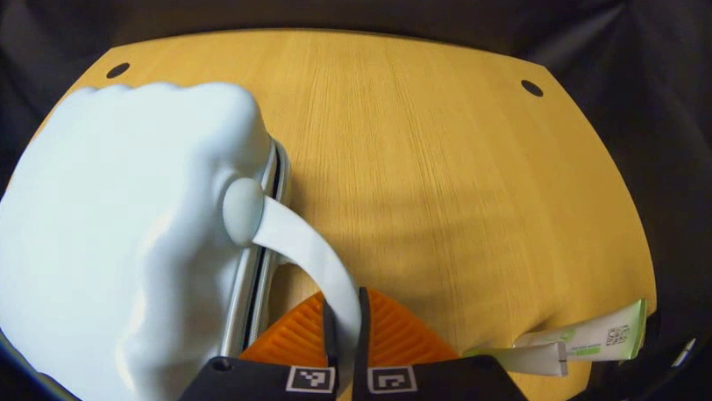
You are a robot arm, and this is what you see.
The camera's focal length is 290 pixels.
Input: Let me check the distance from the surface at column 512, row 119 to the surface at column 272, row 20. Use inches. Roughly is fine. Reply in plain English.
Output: About 19 inches apart.
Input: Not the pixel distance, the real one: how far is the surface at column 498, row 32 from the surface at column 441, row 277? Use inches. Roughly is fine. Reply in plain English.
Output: About 22 inches, straight-line.
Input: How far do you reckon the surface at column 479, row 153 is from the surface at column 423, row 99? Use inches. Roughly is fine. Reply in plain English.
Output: Close to 5 inches.
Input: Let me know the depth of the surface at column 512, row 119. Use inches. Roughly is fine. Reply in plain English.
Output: About 15 inches from the camera.
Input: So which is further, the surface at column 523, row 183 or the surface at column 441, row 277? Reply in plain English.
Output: The surface at column 523, row 183 is further away.
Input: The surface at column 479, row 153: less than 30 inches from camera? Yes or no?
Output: Yes
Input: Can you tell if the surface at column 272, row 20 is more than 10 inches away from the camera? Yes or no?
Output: Yes
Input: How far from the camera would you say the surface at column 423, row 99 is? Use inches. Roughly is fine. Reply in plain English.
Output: About 15 inches.
